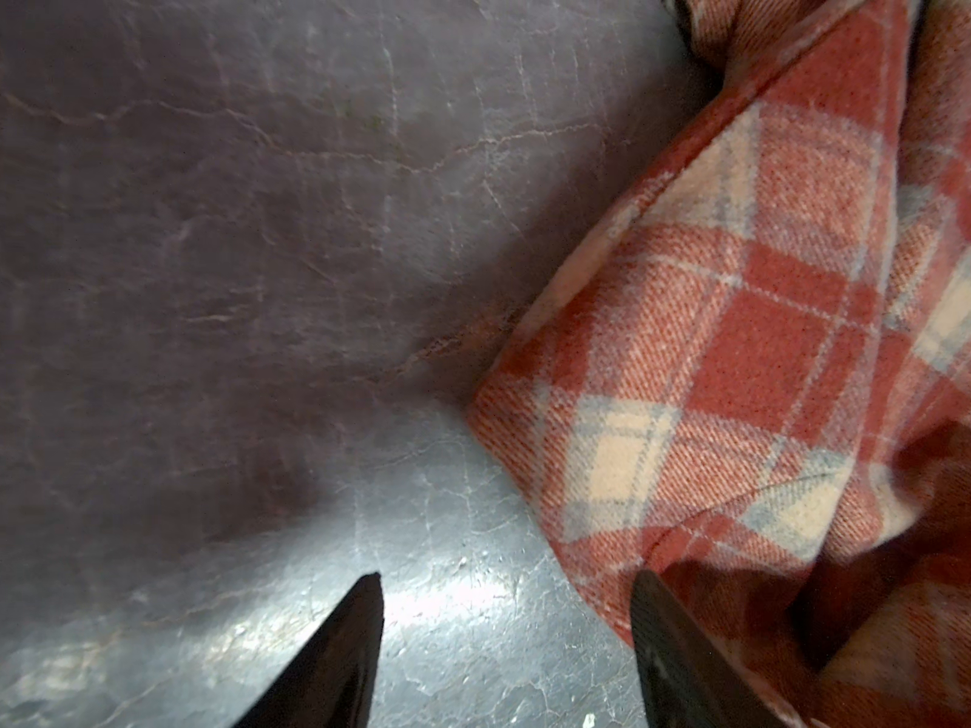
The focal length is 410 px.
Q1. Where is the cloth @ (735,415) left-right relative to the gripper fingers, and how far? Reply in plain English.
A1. Estimate: 7.5 centimeters right.

